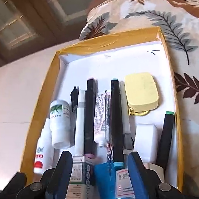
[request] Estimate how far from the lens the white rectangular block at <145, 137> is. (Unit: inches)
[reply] 7.1 inches.
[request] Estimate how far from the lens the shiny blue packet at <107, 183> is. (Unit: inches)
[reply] 7.5 inches.
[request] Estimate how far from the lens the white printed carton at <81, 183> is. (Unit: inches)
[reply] 7.4 inches.
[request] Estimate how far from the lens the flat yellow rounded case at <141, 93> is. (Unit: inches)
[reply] 8.8 inches.
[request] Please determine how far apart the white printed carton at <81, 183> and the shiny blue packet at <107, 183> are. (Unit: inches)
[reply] 1.3 inches.
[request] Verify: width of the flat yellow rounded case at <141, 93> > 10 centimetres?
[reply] Nope.
